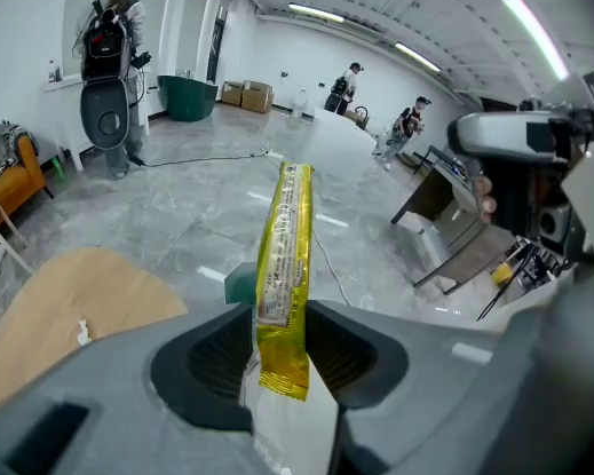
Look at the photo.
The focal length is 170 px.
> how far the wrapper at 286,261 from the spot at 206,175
~147.3 centimetres
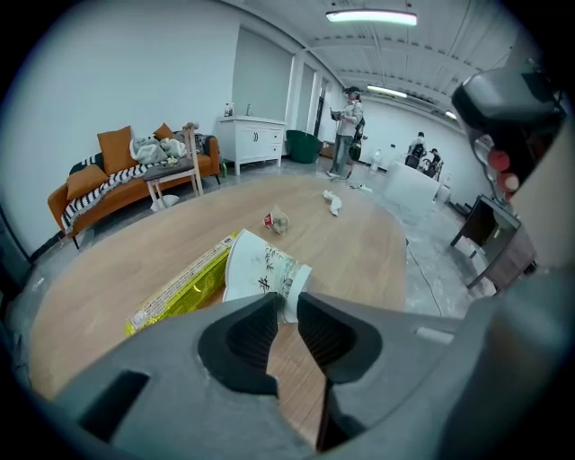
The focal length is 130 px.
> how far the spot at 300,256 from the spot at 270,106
~316.8 centimetres
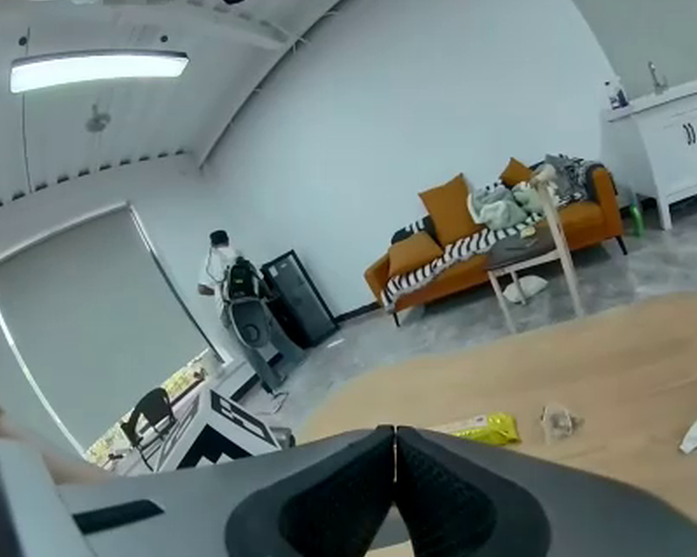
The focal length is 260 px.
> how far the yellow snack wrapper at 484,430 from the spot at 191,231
~349.9 centimetres
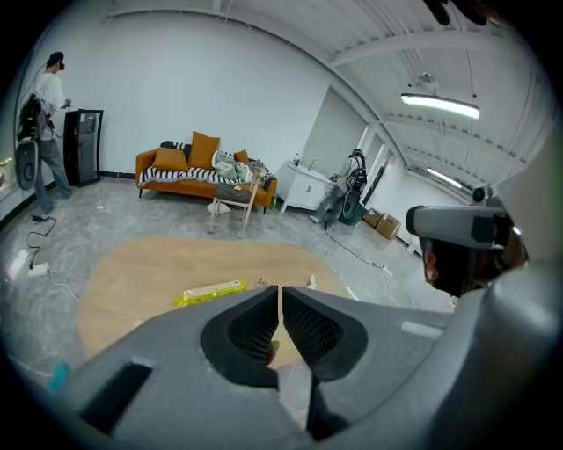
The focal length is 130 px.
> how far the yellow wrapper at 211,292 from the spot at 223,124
~210.7 centimetres
